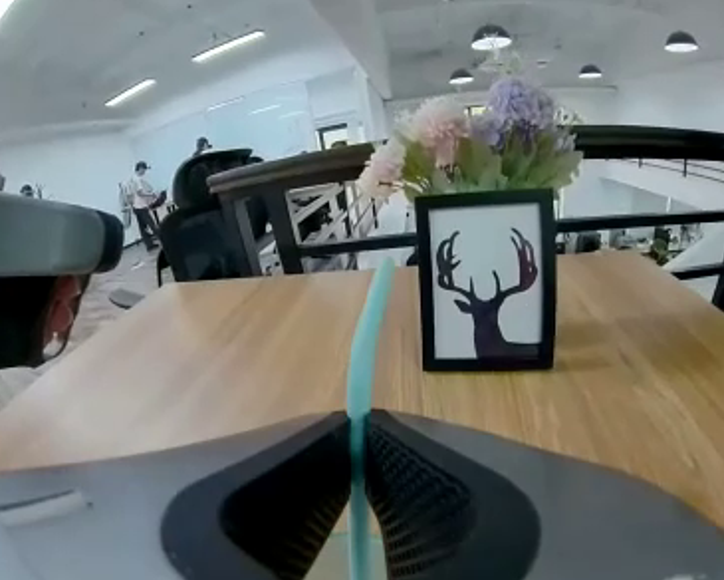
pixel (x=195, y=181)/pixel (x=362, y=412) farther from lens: Pixel (x=195, y=181).
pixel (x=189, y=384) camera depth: 38 cm.
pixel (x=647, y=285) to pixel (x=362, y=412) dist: 56 cm.
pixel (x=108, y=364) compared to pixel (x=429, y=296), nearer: Pixel (x=429, y=296).
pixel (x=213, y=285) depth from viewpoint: 70 cm.
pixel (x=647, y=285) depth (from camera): 39 cm.
